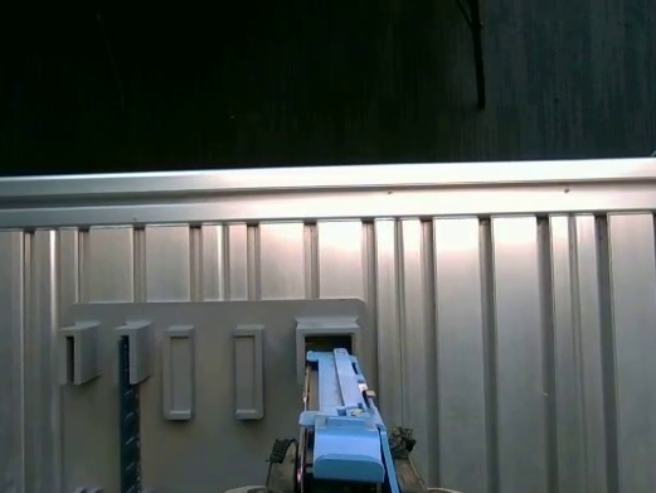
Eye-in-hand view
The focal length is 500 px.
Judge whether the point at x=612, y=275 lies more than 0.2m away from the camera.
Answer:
yes
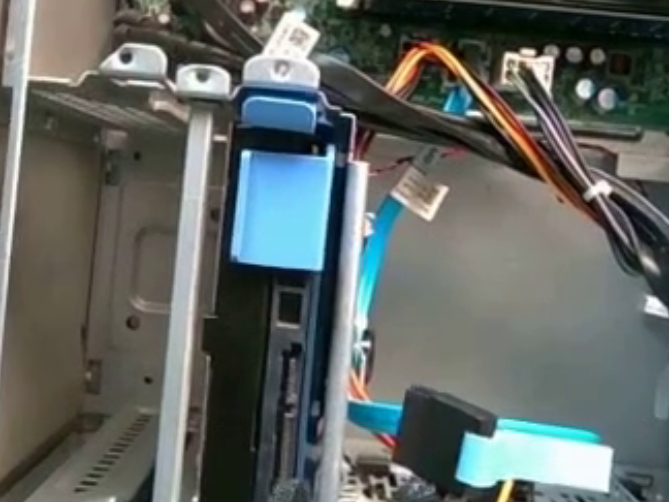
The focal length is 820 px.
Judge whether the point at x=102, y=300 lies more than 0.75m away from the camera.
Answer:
no
